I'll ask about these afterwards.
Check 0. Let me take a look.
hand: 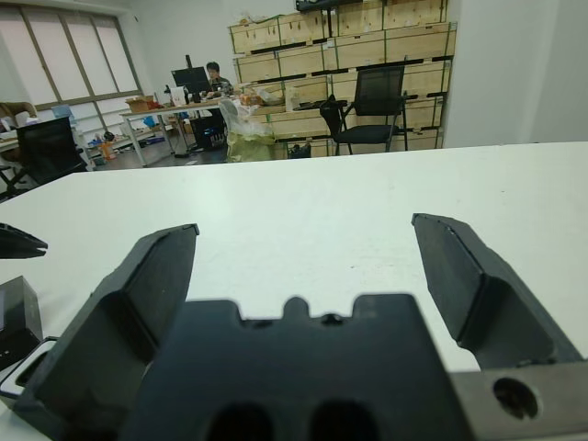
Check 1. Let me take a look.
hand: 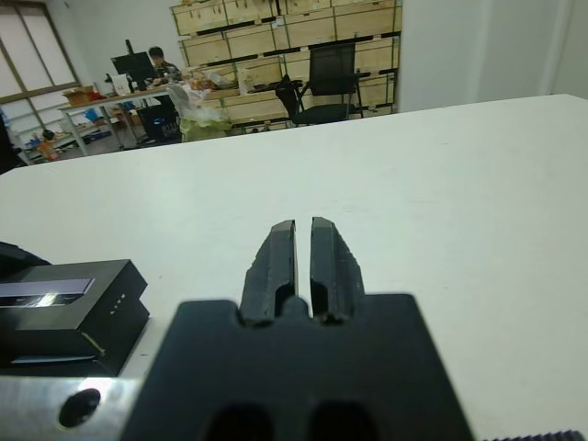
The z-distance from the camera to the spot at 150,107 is 3.4 m.
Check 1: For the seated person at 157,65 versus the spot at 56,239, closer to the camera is the spot at 56,239.
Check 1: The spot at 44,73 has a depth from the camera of 3.9 m.
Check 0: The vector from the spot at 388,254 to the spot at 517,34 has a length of 2.7 m.
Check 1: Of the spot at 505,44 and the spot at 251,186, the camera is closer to the spot at 251,186.
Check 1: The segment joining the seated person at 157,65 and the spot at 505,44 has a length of 3.7 m.
